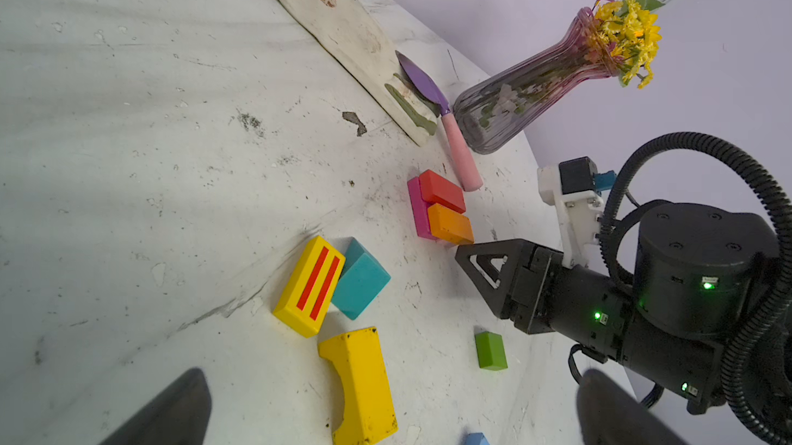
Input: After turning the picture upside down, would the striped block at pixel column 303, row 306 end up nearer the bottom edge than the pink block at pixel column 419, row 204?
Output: No.
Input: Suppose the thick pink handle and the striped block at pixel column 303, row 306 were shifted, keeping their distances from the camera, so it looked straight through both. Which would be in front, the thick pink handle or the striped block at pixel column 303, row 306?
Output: The striped block.
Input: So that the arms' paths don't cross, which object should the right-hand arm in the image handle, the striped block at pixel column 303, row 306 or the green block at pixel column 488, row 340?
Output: The green block.
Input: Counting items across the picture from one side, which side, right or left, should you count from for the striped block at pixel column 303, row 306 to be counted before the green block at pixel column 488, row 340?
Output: Left.
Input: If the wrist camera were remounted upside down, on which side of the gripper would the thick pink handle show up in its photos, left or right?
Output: Left.
